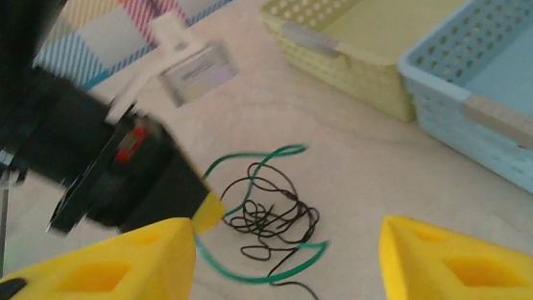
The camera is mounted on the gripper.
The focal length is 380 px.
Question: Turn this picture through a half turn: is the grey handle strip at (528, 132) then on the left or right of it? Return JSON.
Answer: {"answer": "left"}

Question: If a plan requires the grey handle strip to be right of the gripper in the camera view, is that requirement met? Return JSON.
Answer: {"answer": "yes"}

